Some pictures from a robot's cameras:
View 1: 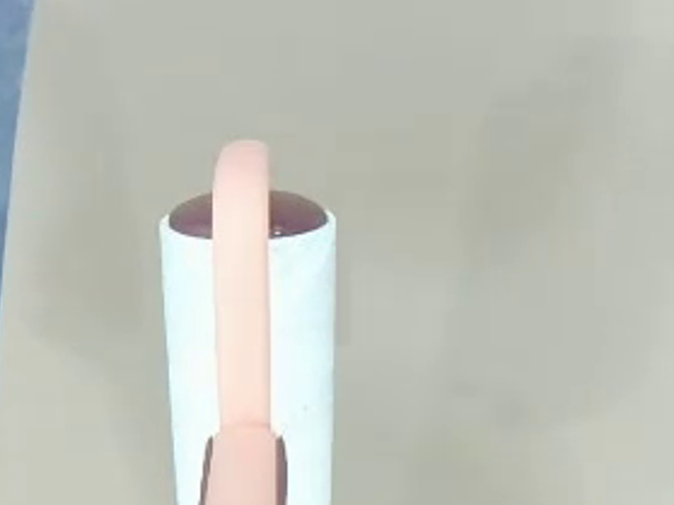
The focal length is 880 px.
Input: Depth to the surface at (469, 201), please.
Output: approx. 33.1 cm
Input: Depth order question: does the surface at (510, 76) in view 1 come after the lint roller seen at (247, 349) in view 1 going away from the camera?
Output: yes
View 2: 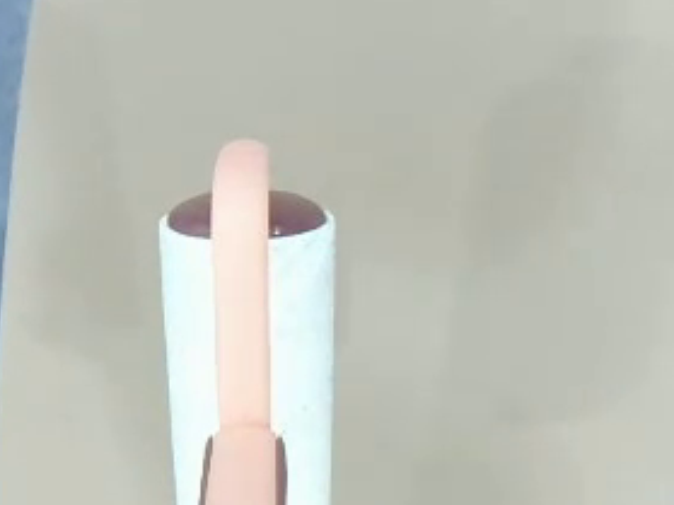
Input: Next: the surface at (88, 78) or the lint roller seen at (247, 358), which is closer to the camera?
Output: the lint roller seen at (247, 358)
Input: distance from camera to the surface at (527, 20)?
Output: approx. 32.5 cm
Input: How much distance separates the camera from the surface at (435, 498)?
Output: approx. 34.7 cm
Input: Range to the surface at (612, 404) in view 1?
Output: approx. 34.0 cm
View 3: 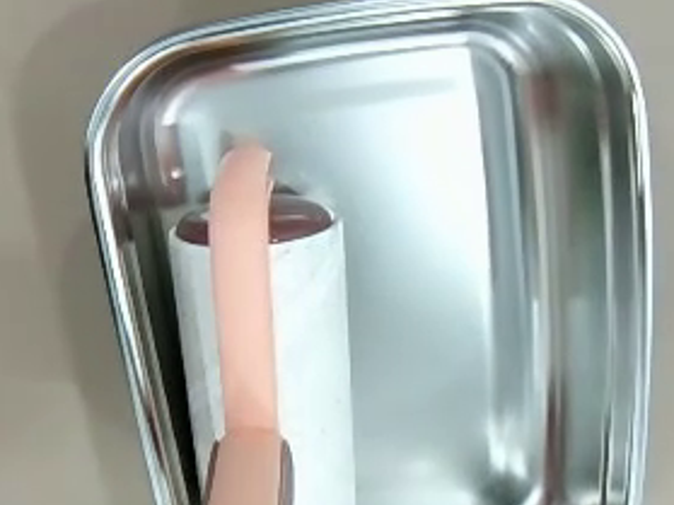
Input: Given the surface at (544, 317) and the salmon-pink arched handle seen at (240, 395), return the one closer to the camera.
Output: the salmon-pink arched handle seen at (240, 395)
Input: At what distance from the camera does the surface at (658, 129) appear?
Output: approx. 25.6 cm
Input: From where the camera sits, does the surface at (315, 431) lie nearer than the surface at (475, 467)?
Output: yes
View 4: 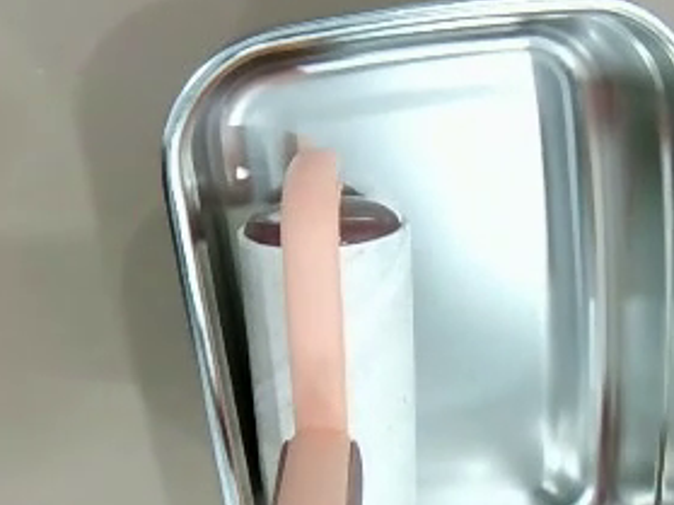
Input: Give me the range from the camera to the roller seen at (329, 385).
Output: approx. 19.7 cm
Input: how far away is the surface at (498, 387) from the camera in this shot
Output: approx. 27.1 cm
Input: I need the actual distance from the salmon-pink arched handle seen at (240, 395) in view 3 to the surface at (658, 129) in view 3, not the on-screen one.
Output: approx. 15.7 cm
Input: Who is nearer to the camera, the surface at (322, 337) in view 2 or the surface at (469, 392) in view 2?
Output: the surface at (322, 337) in view 2
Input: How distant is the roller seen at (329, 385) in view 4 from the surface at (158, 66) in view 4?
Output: approx. 10.2 cm
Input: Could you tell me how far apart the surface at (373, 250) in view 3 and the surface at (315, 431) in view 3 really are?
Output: approx. 6.4 cm
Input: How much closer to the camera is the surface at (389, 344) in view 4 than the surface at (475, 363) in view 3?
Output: 4.9 cm
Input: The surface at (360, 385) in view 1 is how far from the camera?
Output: approx. 34.0 cm
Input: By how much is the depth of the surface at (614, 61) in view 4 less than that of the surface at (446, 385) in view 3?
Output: 4.7 cm
